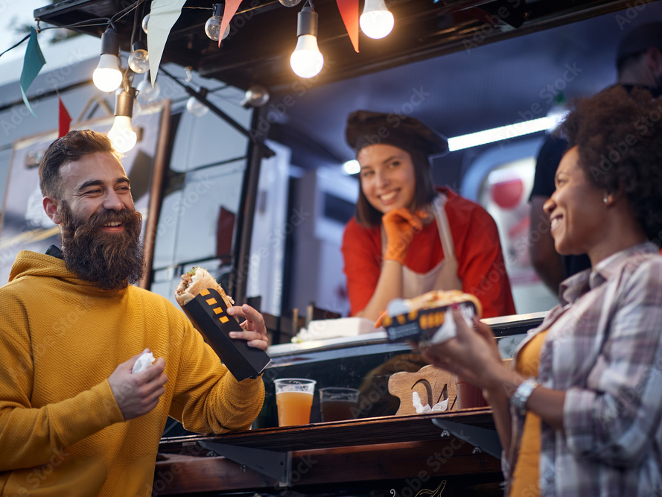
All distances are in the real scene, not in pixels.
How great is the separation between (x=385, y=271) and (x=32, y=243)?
2.84 metres

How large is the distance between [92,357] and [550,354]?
5.11 feet

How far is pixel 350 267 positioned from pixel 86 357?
2718 millimetres

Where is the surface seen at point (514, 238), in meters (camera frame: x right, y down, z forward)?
(1.78, -0.10, 6.67)

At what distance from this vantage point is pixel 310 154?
22.1ft

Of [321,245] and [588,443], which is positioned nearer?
[588,443]

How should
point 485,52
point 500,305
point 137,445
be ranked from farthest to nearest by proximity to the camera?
point 485,52 → point 500,305 → point 137,445

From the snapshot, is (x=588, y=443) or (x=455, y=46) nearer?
(x=588, y=443)

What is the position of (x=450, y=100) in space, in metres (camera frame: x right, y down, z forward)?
(1.06, -1.32, 6.10)

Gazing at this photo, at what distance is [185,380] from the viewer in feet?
8.57

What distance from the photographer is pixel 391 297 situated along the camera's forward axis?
4.38m

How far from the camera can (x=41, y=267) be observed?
2503 mm

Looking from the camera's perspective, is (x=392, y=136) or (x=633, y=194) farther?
(x=392, y=136)

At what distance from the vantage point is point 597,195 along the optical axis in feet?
5.33

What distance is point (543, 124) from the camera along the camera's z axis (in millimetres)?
6073

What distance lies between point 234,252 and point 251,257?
63 centimetres

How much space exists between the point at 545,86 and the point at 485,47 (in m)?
0.94

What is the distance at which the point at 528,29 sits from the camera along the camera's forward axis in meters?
3.81

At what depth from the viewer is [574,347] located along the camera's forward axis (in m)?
1.48

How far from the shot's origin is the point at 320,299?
6551 millimetres

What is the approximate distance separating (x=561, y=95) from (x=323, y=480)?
13.6ft

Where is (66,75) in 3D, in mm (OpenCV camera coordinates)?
(-2252, -1472, 5871)

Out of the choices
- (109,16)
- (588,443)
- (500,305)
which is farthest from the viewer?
(500,305)
